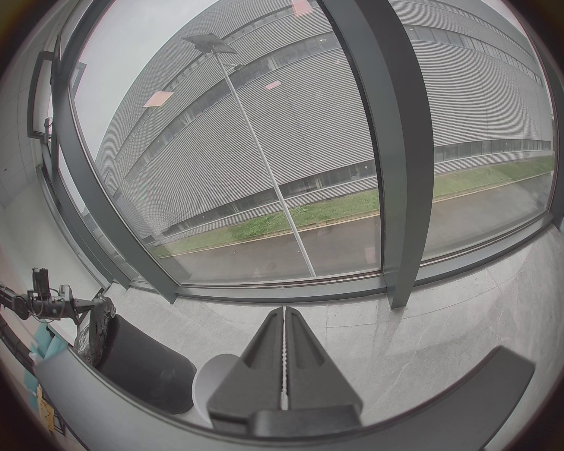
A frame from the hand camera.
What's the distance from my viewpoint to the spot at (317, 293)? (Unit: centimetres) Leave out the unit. 62.6
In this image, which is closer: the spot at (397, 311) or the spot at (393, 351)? spot at (393, 351)
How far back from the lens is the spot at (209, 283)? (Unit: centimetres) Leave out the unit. 91.1
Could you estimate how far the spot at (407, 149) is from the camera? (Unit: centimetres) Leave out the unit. 21.4
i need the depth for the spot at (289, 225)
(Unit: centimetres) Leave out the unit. 56.1
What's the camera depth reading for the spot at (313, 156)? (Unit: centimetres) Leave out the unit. 41.1
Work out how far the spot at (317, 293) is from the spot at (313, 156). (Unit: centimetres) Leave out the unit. 53.8
